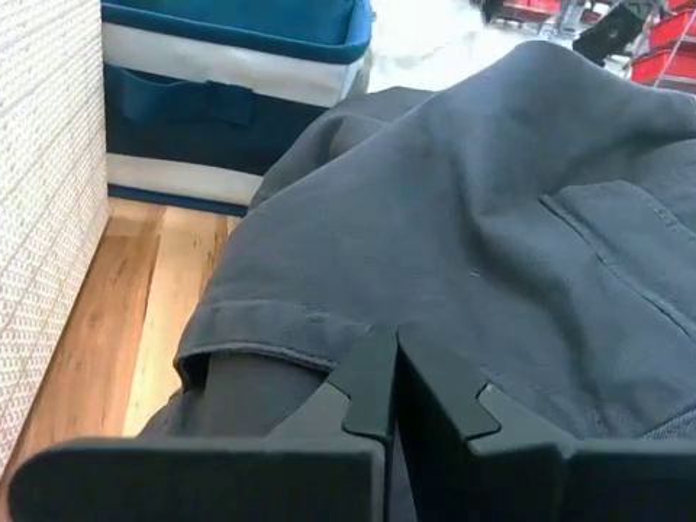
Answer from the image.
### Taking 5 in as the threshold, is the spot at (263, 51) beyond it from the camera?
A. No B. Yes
B

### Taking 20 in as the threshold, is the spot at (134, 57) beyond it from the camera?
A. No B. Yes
A

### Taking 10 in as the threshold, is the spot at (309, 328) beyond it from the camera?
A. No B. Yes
A

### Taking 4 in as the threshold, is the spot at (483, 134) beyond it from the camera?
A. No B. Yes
B

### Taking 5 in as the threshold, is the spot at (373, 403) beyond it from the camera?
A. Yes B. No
B

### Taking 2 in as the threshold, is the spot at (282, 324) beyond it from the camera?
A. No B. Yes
B

